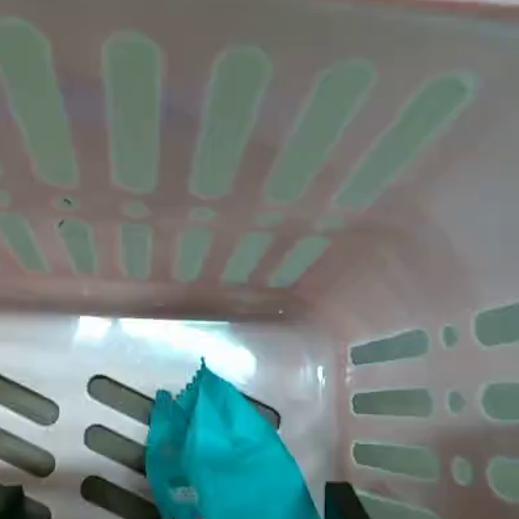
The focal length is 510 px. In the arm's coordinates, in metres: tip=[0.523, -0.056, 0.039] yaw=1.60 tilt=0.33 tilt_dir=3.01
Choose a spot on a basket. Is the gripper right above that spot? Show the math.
Basket: pixel (346, 199)
Where the gripper would land: (179, 487)
Gap right in the picture ≈ 0.038 m
Gap up in the picture ≈ 0.070 m
Picture right, in the arm's axes = (cos(yaw), sin(yaw)) = (cos(1.60), sin(1.60)) = (-0.029, 1.000)
Picture up, in the arm's axes = (-sin(yaw), cos(yaw)) = (-1.000, -0.029)
Move = gap right * picture right + gap up * picture up = 0.038 * (-0.029, 1.000) + 0.070 * (-1.000, -0.029) = (-0.071, 0.036) m
Target = tip + move = (0.523, -0.056) + (-0.071, 0.036) = (0.452, -0.020) m
Distance to move = sqrt((-0.071)^2 + 0.036^2) = 0.080 m
Lined up (within 0.02 m)? 0.080 >= 0.02, so no
